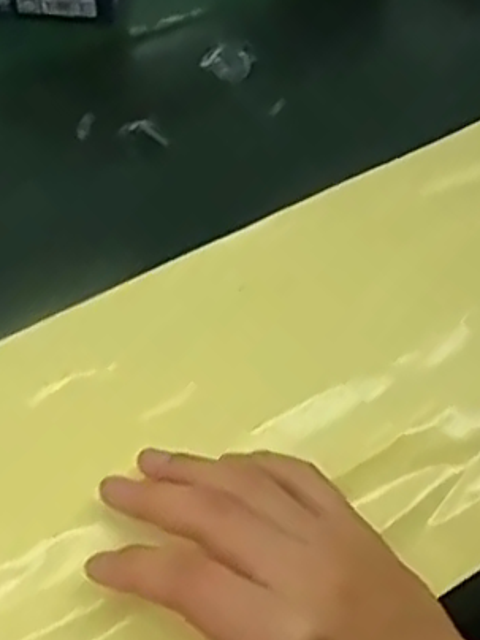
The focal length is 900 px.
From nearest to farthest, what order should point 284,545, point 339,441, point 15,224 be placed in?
point 284,545
point 339,441
point 15,224

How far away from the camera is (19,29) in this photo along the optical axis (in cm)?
46.3

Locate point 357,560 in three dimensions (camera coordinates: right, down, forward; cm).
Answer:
(3.8, 7.7, 30.8)

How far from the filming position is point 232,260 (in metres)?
0.395

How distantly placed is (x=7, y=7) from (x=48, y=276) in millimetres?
157

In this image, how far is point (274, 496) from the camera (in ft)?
1.046

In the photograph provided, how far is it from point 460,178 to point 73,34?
0.215m

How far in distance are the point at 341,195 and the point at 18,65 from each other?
196 millimetres

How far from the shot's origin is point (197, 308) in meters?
0.389

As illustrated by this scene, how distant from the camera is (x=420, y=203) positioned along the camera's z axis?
0.415 m

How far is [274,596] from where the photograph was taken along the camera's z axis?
28.6 centimetres

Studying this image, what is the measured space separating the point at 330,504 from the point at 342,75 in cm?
28.2

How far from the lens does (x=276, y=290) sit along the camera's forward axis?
1.322ft

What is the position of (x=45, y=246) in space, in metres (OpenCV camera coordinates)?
(-0.113, -0.043, 0.523)

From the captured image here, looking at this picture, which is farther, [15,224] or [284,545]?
[15,224]

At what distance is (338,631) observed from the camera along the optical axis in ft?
0.927

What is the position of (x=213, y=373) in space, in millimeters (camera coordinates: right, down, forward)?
(-11, 21, 386)

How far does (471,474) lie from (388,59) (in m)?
0.276

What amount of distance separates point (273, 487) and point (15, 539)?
0.341 ft

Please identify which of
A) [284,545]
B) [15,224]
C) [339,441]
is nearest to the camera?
[284,545]

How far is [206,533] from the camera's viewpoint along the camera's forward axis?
30.4 centimetres

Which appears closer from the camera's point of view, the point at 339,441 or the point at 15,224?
the point at 339,441
